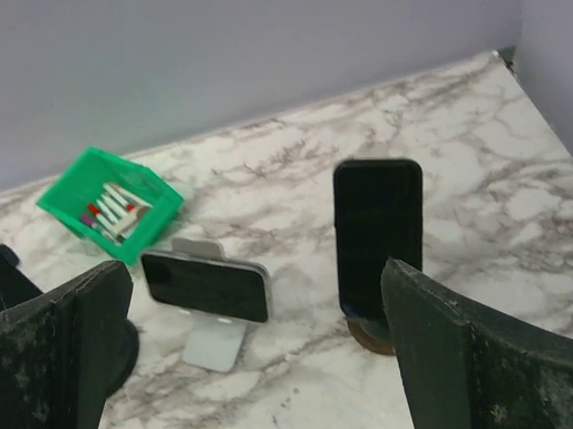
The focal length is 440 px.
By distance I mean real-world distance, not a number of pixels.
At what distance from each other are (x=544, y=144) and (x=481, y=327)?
556 mm

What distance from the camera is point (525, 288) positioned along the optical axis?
0.457 m

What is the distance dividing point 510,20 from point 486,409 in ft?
2.344

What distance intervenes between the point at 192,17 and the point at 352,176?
1.180 ft

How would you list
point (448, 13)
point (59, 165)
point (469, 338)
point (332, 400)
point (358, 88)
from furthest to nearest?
1. point (59, 165)
2. point (358, 88)
3. point (448, 13)
4. point (332, 400)
5. point (469, 338)

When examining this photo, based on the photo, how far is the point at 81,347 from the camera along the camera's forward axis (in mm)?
110

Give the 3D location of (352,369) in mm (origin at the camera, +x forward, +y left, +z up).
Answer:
(453, -68, -160)

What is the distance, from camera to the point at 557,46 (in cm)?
57.3

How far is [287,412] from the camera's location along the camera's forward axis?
1.452ft

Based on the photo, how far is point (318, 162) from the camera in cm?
63.2

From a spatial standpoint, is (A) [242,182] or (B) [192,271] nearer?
(B) [192,271]

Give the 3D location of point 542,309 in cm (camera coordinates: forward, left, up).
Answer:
(44.1, -25.4, -9.4)

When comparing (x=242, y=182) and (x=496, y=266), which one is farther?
(x=242, y=182)

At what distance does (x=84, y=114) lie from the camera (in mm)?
683

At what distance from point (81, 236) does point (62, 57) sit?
0.263 metres

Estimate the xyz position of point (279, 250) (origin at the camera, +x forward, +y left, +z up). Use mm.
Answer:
(561, 10, -46)

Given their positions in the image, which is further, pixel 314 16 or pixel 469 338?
pixel 314 16

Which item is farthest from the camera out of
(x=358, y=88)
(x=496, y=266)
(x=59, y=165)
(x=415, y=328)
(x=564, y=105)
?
(x=59, y=165)

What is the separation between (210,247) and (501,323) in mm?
370

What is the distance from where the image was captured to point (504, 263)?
47.8 centimetres

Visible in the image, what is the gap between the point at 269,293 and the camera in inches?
17.12

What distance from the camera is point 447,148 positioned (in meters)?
0.589

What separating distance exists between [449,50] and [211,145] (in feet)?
1.312
